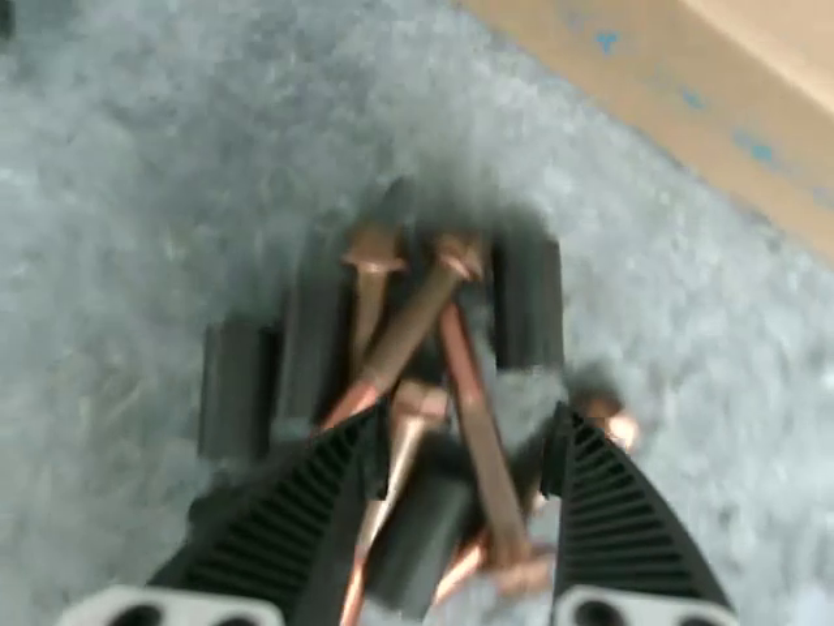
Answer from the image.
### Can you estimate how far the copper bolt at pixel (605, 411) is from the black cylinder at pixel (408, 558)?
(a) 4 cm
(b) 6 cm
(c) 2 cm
(b) 6 cm

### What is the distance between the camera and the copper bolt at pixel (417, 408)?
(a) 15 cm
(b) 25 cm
(a) 15 cm

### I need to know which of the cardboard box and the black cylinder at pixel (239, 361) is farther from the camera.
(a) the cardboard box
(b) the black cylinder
(b) the black cylinder

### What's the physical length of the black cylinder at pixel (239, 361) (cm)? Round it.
4 cm

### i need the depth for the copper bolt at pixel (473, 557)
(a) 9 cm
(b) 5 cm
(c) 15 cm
(c) 15 cm

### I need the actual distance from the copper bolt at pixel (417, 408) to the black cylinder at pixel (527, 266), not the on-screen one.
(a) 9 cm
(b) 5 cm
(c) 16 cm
(b) 5 cm

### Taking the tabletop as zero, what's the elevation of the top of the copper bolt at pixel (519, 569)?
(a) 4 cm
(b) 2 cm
(b) 2 cm

